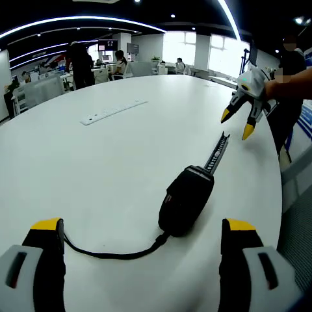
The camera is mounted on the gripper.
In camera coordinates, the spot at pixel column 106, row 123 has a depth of 15.5 in.
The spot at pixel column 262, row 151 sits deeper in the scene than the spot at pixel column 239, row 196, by 5.3 in.
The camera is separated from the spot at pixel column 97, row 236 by 6.0 in.
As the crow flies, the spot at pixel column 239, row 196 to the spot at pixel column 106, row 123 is 15.8 in.
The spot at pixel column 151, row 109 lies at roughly 19.5 in from the camera.
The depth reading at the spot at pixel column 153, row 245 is 5.9 in.
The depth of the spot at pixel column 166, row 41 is 188.5 in.
